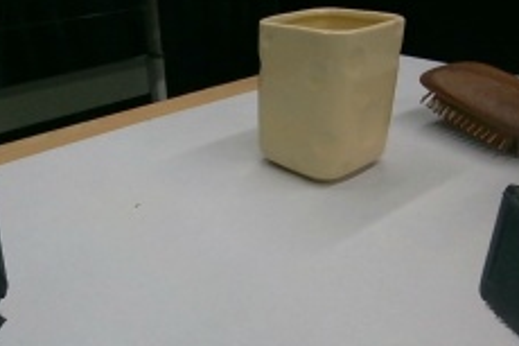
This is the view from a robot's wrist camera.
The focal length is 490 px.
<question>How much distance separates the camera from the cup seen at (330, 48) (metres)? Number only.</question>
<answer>0.313</answer>
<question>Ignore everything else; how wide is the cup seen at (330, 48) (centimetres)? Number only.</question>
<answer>9.7</answer>
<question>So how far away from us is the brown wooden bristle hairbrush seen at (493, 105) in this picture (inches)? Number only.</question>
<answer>15.5</answer>
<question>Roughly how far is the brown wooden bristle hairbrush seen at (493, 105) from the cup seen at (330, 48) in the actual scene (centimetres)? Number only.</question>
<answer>17.3</answer>
